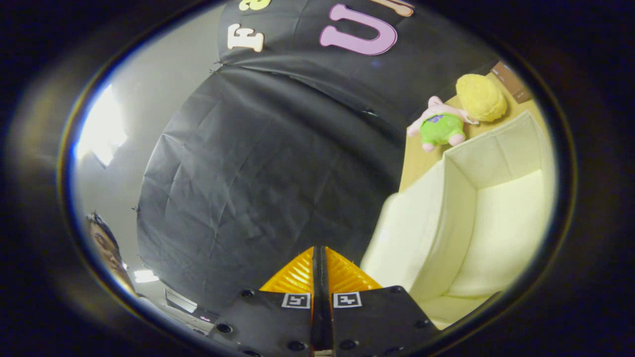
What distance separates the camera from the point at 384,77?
21.18 inches

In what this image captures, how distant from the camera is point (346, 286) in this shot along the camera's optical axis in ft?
0.265

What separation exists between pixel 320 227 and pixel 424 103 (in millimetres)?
850

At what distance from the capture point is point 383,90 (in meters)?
0.610

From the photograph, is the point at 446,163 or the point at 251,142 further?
the point at 251,142

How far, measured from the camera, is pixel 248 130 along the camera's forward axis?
763 mm

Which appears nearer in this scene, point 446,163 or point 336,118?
point 446,163

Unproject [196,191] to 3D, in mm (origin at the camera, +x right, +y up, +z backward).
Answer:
(-691, -44, -713)

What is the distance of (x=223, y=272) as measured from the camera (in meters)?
0.672

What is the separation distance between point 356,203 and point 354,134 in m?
0.400

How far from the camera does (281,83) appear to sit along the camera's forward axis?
0.750 meters

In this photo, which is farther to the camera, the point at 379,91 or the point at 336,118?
the point at 336,118

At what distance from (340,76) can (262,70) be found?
20.52 inches

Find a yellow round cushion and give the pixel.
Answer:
(480, 97)

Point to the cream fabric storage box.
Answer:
(437, 223)

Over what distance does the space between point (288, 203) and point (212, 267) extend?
26.25 inches

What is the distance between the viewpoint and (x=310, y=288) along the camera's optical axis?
0.254ft

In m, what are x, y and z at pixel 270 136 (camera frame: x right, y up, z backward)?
(-0.261, 0.283, -0.772)

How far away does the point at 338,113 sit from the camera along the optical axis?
2.526 ft
